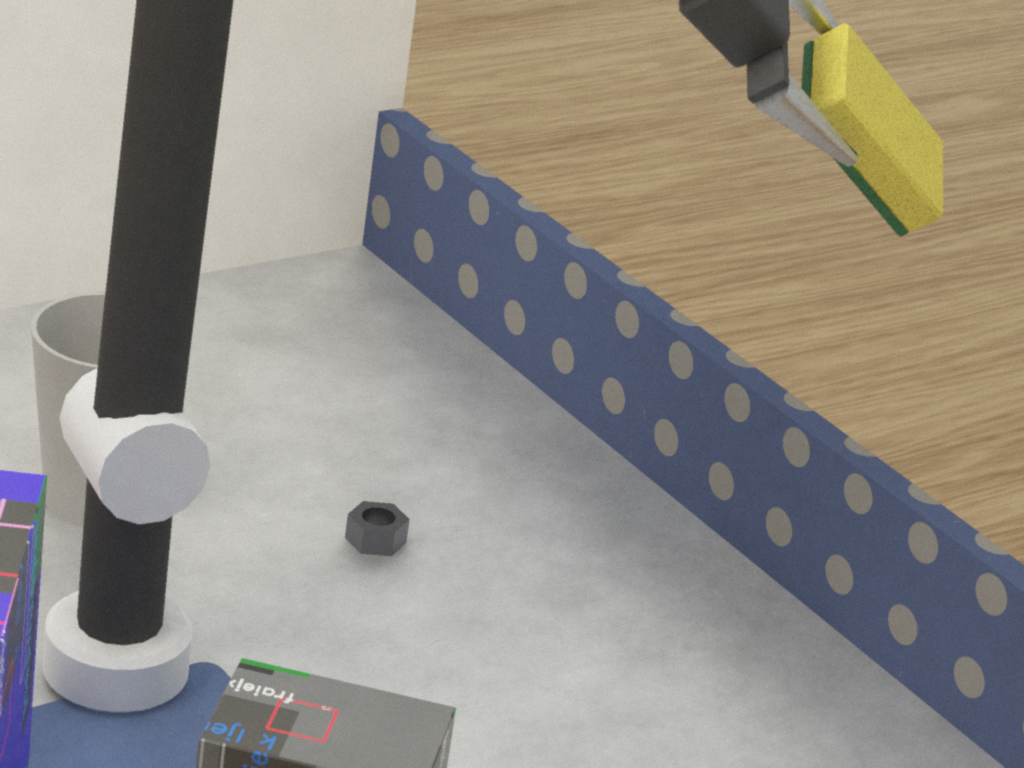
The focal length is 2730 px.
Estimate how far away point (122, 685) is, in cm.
142.5
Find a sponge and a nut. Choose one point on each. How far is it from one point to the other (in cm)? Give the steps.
Sponge: at (876, 130), depth ≈ 147.1 cm
Nut: at (377, 528), depth ≈ 160.0 cm
Difference across the image ≈ 35.4 cm
Depth difference = 160.0 − 147.1 = 12.9 cm
Straight-line distance = √(difference across the image² + depth difference²) = √(35.4² + 12.9²) = 37.7 cm
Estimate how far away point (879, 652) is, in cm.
157.6
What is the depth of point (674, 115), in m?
4.43
